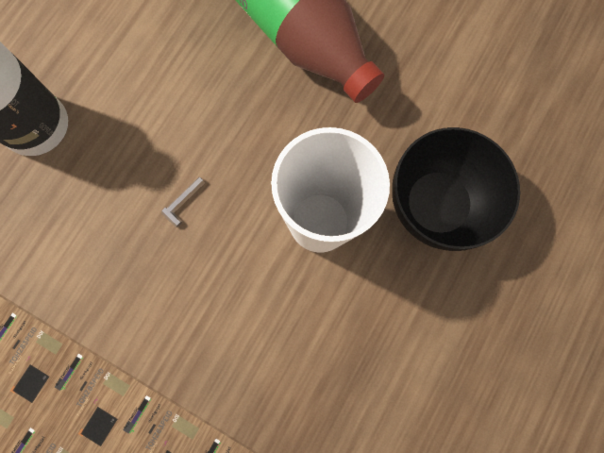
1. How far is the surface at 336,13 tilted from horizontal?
30°
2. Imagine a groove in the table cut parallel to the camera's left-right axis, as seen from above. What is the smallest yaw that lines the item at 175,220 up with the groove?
46°
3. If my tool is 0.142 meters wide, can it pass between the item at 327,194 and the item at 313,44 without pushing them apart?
no
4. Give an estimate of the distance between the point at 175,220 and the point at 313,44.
0.167 meters
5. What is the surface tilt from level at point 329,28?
26°
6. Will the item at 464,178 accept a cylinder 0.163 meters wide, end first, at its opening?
no
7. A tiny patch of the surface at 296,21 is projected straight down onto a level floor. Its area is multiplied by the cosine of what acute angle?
35°
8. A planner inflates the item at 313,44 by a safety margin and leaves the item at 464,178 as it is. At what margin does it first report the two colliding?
0.055 meters
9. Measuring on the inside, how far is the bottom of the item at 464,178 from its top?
0.044 meters
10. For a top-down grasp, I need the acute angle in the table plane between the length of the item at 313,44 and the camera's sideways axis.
50°
